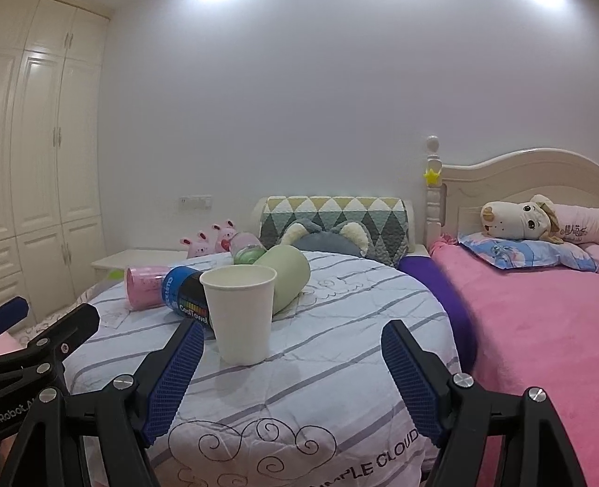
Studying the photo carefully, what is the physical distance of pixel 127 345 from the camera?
26.7cm

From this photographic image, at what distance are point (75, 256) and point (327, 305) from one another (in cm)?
202.0

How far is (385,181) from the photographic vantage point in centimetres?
130.1

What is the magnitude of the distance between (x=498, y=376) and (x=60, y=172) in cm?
239.5

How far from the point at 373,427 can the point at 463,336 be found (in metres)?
0.532

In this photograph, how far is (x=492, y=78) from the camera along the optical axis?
103.9 cm

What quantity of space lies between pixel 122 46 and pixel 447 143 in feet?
7.597

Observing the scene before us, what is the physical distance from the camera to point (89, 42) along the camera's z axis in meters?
1.380

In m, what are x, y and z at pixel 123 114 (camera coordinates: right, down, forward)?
(-1.226, -0.912, 1.597)

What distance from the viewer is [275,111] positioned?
1356 mm

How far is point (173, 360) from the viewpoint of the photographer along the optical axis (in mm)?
82

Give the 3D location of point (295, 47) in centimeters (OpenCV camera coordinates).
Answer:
(-1.3, -102.2, 125.6)

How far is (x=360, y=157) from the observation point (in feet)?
4.283

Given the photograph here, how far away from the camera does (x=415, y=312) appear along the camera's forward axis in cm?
34.2

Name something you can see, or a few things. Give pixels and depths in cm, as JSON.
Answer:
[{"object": "striped quilt", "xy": [343, 349], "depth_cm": 27.1}, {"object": "pale green cylinder", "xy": [288, 275], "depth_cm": 37.0}, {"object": "pink container", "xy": [146, 286], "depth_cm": 35.5}, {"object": "white paper cup", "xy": [240, 315], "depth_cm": 23.7}, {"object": "blue CoolTowel can", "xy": [183, 295], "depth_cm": 31.7}]

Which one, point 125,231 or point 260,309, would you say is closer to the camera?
point 260,309

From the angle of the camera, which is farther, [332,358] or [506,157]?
[506,157]
